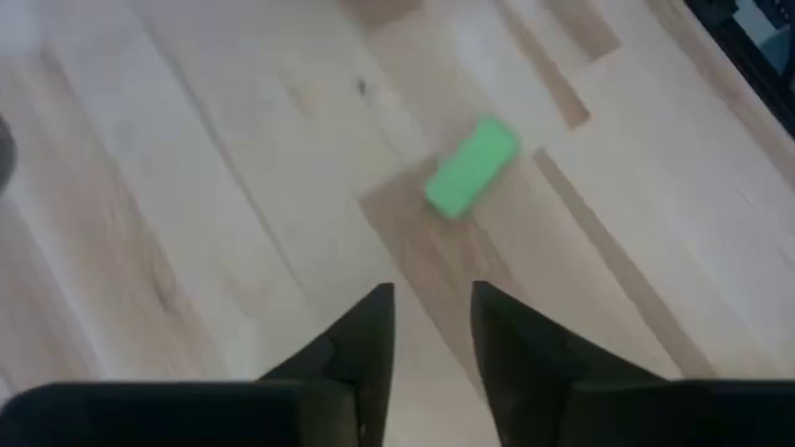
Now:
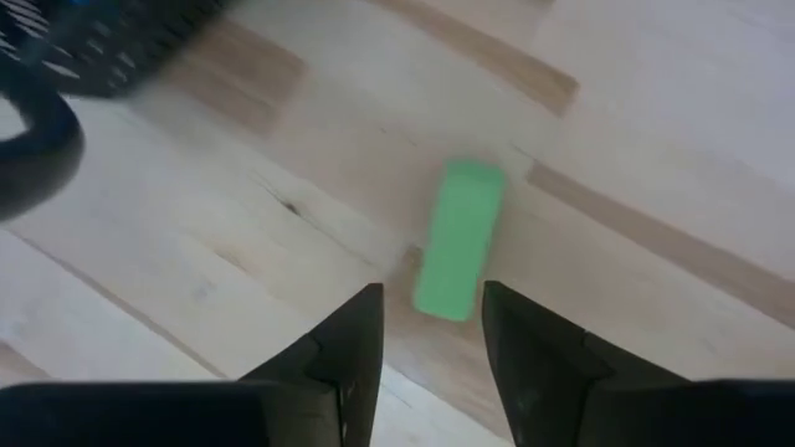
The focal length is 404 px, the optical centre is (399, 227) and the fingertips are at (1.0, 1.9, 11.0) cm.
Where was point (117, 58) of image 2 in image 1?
out of view
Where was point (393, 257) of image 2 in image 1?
[416, 157]
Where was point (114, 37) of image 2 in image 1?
out of view
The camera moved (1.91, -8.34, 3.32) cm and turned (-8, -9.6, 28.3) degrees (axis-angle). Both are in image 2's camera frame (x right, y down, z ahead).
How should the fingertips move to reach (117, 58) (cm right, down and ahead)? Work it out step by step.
In image 1: out of view, so can't triangulate
Estimated depth ≈ 15.5 cm
Right of the camera ≈ -11.0 cm
Down from the camera ≈ -6.6 cm
From the fingertips = (right, down, depth) − fingertips = (-11.0, -6.6, 15.5) − (1.0, 1.9, 11.0) = (-12.0, -8.5, 4.5) cm
Is that point where the fingertips would close? no
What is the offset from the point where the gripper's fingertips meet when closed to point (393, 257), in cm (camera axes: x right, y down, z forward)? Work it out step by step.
In image 1: (416, 157)
Lens distortion: small
Corrected for the turn = (416, 157) rotated by (8, 9.6, -28.3) degrees = (432, 81)
Parallax in y = 81 − 257 = -176 px
Pixels from centre = 81 − 227 = -146 px
Depth = (focal length × move down − pixels from centre × move ahead) / parallax = (404 × (-8.34) − (-146) × 3.32) / (-176) = (-3369.36 − (-484.72)) / (-176) = -2884.64 / (-176) = 16.4 cm
Right of the camera = (x − centre x) × depth / focal length = (393 − 399) × 16.4 / 404 = -0.2 cm
Down from the camera = (y − centre y) × depth / focal length = (257 − 227) × 16.4 / 404 = 1.2 cm
From the fingertips = (right, down, depth) − fingertips = (-0.2, 1.2, 16.4) − (1.0, 1.9, 11.0) = (-1.2, -0.7, 5.4) cm
Is that point where the fingertips would close? no
